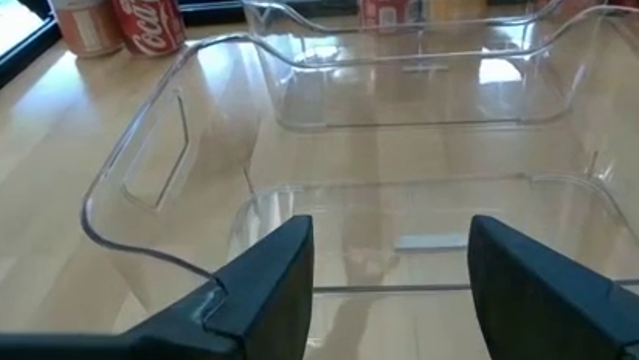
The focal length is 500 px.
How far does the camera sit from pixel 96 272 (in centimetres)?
29.8

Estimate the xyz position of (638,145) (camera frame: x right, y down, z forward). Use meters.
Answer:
(0.217, -0.024, 0.333)

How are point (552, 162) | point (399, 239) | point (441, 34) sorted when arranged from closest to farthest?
point (399, 239) < point (552, 162) < point (441, 34)

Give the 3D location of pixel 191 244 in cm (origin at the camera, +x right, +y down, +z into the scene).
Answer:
(-7.7, 3.8, 30.8)

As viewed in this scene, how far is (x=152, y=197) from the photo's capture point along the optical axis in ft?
1.138

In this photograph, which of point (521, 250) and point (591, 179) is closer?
point (521, 250)

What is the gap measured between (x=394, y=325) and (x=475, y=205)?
0.100m

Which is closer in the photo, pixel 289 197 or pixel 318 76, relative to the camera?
pixel 289 197

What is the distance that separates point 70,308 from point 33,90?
0.308 m

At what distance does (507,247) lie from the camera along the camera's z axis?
8.5cm

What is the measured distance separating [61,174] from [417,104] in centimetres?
28.0

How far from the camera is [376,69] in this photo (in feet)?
1.474

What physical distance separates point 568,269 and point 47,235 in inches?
13.01

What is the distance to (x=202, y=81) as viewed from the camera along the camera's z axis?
18.61 inches

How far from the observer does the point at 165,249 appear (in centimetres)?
30.7

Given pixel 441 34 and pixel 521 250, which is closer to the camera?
pixel 521 250

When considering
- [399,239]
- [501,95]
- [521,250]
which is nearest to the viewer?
[521,250]

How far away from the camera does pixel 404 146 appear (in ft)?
1.182

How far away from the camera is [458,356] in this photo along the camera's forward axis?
0.763ft

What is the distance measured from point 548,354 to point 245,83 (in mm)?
421

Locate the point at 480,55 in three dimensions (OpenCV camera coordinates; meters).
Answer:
(0.147, -0.114, 0.450)

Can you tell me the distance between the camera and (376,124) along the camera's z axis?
385 millimetres

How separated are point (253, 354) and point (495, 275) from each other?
1.80 inches
